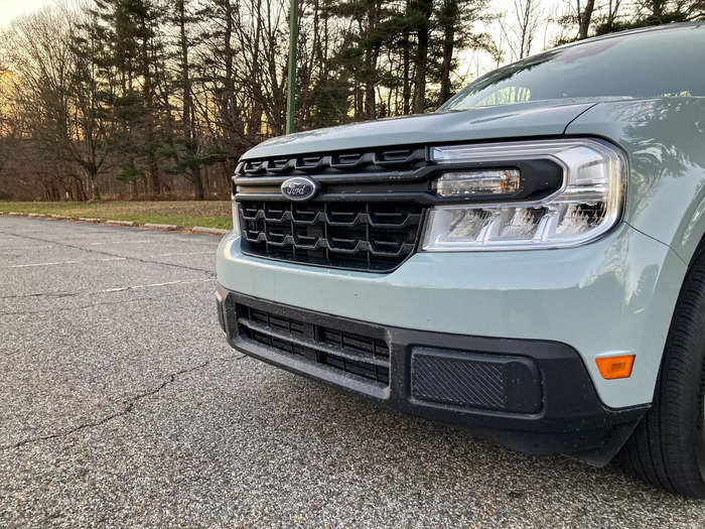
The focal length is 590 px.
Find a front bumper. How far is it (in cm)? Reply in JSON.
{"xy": [500, 299], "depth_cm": 151.6}
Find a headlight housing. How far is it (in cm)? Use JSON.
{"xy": [536, 217], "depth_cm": 157.0}
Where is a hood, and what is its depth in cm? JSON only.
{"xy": [432, 127], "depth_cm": 172.5}
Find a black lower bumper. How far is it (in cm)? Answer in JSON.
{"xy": [440, 376], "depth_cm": 161.8}
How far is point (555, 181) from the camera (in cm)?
154.7
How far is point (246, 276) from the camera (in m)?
2.182
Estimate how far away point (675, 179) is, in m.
1.581
